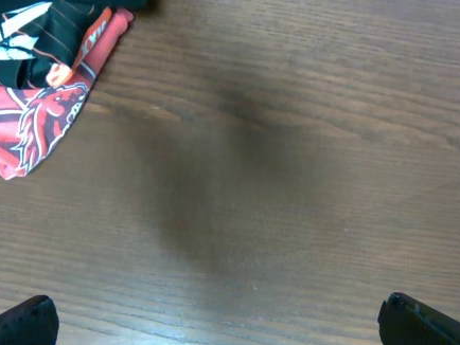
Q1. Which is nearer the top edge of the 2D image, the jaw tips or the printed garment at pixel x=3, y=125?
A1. the printed garment at pixel x=3, y=125

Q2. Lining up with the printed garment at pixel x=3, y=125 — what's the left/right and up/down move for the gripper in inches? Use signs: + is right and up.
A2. [-6.7, +0.0]

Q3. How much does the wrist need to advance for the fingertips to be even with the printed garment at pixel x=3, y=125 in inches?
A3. 7.6

